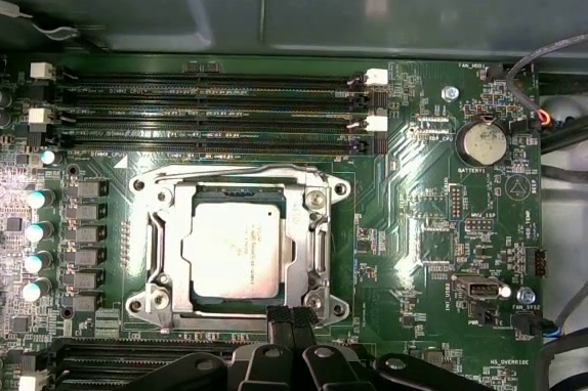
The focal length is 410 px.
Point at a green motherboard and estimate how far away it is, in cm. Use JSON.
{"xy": [424, 209], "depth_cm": 19.0}
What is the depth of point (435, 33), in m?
0.166
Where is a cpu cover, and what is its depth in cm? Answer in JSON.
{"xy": [313, 244], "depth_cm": 18.3}
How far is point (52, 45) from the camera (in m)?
0.188
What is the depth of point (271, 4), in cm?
14.1
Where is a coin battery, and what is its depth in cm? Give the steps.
Location: (483, 145)
Opposite edges: (456, 142), (507, 142)
Apparent size = 507 - 456 = 51 px
True size ≈ 2.3 cm
Depth = focal length * true size / apparent size = 410 * 2.3 / 51 = 18.5 cm
